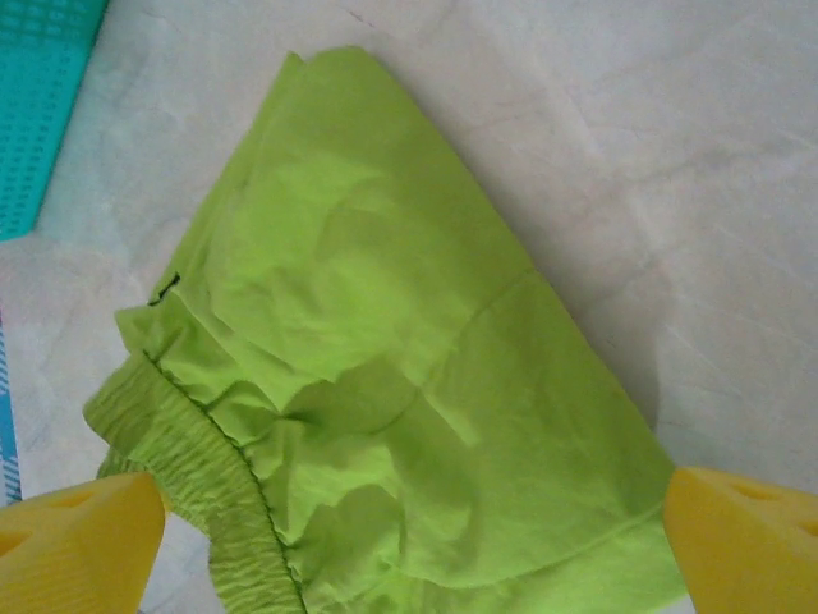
So is the teal basket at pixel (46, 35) left of the fingers, or right of them? Tell me briefly.
=> My answer: left.
camera view, up or down, to get the fingers pointed at the teal basket
Tell me briefly.
=> Up, as the camera sees it.
Say the depth of the teal basket. Answer in a sentence.
=> The camera is 34.6cm from the teal basket.
